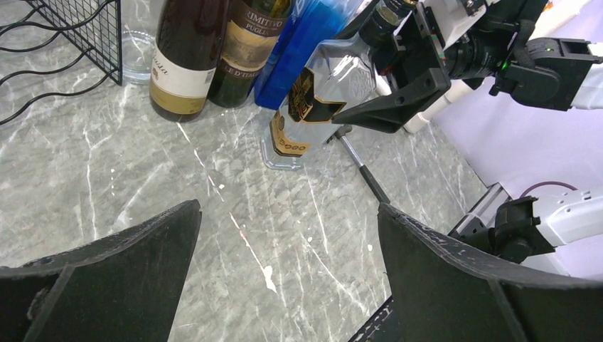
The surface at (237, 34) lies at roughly 14.4 in from the camera.
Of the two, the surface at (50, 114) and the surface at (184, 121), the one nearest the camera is the surface at (50, 114).
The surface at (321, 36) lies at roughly 16.1 in from the camera.
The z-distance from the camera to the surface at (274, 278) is 15.1 in.
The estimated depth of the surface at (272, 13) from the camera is 13.8 in.
